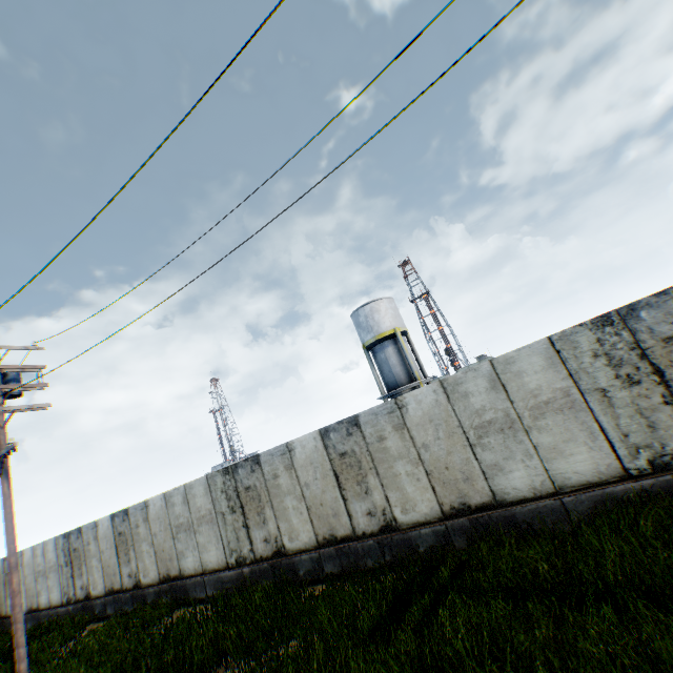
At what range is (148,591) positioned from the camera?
12.4 m

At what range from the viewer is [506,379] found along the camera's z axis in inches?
290

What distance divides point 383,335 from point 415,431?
1938 cm

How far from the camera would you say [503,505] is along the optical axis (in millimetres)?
7199

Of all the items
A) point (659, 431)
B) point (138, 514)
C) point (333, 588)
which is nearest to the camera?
point (659, 431)

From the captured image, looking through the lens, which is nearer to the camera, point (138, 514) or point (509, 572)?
point (509, 572)

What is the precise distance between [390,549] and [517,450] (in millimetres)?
3921

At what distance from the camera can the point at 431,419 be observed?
8.05 meters

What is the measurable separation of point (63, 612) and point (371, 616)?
1732 centimetres

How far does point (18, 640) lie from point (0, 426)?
17.2ft

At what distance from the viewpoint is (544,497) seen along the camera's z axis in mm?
6859

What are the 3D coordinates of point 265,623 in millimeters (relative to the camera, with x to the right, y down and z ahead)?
(-1534, 6194, 7273)

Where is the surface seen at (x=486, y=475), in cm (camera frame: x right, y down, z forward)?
(329, 306, 740)

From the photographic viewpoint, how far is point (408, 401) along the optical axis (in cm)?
835

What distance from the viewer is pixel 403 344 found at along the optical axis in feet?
88.6

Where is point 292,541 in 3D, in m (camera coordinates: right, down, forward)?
(-1.25, 5.86, 9.65)

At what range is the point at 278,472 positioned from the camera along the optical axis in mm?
10078

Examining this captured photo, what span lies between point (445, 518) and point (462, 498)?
2.09ft

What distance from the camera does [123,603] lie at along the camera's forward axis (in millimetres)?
13070

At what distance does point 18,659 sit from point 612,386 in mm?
14485

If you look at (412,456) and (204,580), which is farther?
(204,580)

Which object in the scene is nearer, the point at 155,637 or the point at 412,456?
the point at 412,456

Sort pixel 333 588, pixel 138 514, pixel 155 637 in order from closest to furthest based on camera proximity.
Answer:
pixel 333 588, pixel 155 637, pixel 138 514
